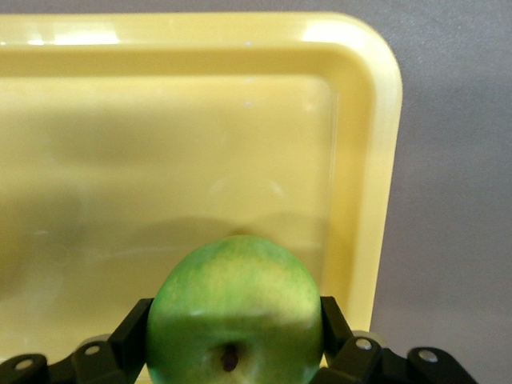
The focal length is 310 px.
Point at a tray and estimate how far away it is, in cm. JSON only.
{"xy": [161, 135], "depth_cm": 17.2}
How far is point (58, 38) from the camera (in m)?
0.134
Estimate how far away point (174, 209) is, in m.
0.186
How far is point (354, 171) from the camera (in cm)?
15.7
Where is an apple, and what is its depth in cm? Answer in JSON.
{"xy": [235, 316], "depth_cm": 11.6}
